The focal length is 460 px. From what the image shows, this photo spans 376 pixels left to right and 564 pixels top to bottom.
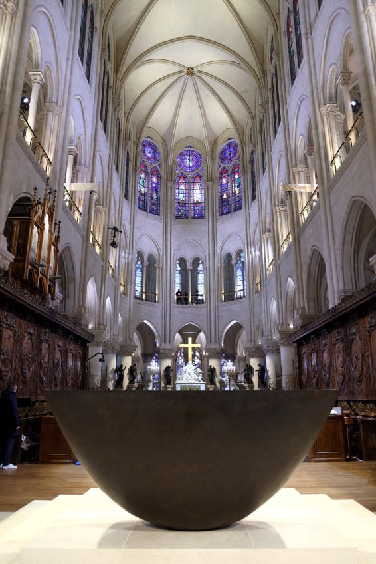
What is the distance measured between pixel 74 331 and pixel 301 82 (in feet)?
40.1

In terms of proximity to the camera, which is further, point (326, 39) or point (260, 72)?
point (260, 72)

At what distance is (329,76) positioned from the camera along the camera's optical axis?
14484 millimetres

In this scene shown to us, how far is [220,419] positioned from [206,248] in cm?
3006

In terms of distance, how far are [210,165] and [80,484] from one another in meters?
29.9

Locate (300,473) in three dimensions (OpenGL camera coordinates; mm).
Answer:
(1518, -2584, -6178)

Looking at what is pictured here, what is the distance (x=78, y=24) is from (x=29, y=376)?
39.7 feet

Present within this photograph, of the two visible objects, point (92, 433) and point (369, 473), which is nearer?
point (92, 433)

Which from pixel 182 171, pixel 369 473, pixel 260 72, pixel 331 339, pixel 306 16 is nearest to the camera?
pixel 369 473

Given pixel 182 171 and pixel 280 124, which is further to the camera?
pixel 182 171

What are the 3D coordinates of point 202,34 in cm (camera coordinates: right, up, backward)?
(81, 1402, -2575)

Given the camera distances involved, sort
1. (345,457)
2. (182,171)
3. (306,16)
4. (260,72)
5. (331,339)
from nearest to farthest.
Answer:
1. (345,457)
2. (331,339)
3. (306,16)
4. (260,72)
5. (182,171)

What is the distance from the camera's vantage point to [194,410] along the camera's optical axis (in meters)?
1.85

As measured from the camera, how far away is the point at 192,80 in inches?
1180

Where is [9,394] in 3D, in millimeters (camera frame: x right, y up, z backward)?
(-2731, -1713, -7037)

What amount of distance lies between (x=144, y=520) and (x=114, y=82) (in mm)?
25241

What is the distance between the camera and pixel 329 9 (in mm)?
13665

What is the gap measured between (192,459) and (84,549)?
59 centimetres

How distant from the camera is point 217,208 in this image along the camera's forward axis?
32.3 m

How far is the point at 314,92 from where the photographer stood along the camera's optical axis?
583 inches

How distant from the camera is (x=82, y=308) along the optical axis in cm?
1655

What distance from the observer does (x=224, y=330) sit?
30000 millimetres

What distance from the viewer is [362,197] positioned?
37.1 feet
